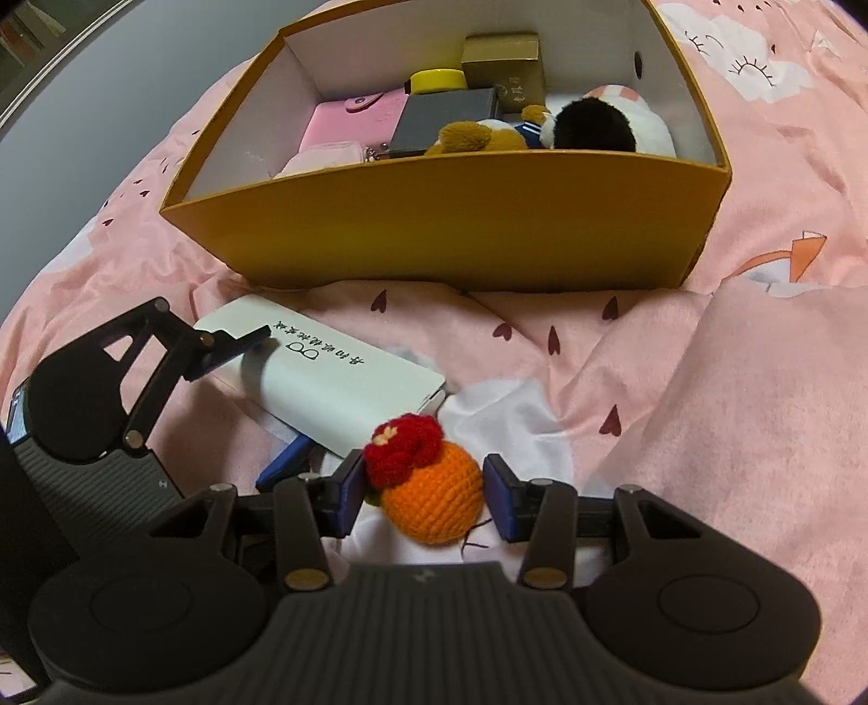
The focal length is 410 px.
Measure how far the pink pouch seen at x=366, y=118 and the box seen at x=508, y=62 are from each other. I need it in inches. 5.2 in
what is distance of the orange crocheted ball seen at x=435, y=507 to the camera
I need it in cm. 12.5 cm
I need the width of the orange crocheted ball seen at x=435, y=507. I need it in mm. 34 mm
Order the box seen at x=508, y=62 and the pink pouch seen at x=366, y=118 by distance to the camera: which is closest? the box
